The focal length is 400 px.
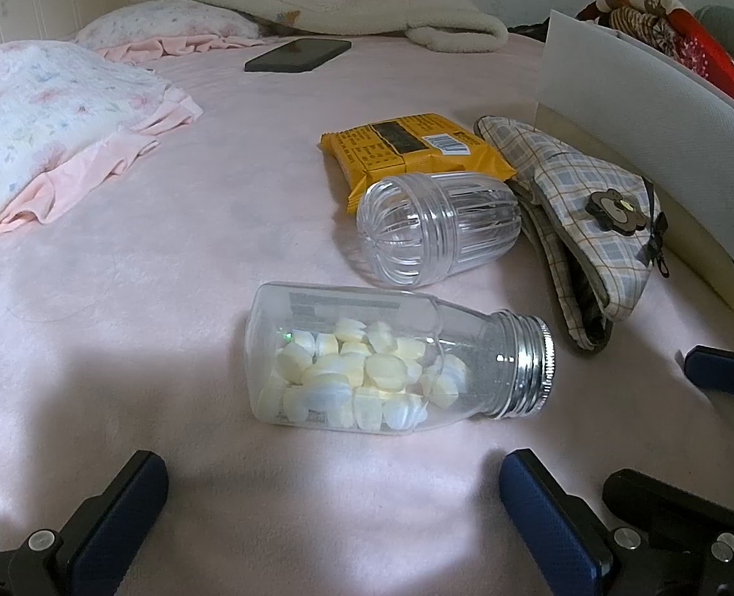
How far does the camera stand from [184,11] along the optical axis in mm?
465

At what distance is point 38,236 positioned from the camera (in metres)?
0.170

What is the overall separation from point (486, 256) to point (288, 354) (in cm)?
9.1

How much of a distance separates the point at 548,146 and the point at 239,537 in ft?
0.623

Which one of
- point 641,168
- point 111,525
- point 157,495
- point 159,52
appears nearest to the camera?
point 111,525

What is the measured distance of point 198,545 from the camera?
8.1 centimetres

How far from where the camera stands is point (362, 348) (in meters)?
0.095

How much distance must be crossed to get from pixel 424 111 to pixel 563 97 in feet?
0.374

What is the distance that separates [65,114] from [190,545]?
294mm

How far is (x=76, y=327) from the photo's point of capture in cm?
12.7

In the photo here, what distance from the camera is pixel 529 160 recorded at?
0.537 feet

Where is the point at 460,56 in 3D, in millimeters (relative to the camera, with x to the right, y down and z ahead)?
(139, -349, 485)

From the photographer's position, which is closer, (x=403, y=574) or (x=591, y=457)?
(x=403, y=574)

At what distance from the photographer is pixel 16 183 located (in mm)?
174

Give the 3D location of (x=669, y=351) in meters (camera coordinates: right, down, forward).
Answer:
(0.133, 0.019, 0.136)

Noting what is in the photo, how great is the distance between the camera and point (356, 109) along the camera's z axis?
0.280 metres

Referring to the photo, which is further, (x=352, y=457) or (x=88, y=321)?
(x=88, y=321)

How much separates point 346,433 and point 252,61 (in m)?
0.453

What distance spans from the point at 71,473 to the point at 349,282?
0.119 metres

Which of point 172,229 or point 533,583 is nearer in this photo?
point 533,583

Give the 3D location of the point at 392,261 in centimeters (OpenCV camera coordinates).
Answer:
(0.9, -1.3, 13.8)

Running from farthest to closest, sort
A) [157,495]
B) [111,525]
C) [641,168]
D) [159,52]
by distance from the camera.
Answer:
[159,52], [641,168], [157,495], [111,525]

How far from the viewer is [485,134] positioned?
0.613 feet
